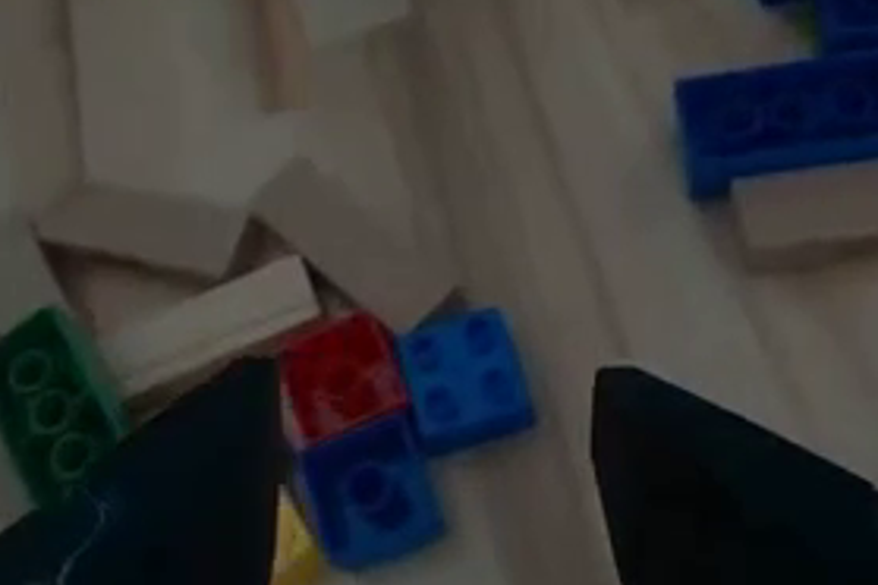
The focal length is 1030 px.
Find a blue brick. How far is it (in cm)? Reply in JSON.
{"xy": [366, 485], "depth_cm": 27.8}
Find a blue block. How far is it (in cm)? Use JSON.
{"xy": [816, 111], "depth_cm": 29.8}
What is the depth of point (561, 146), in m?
0.338
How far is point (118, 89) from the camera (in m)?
0.399
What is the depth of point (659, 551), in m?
0.089
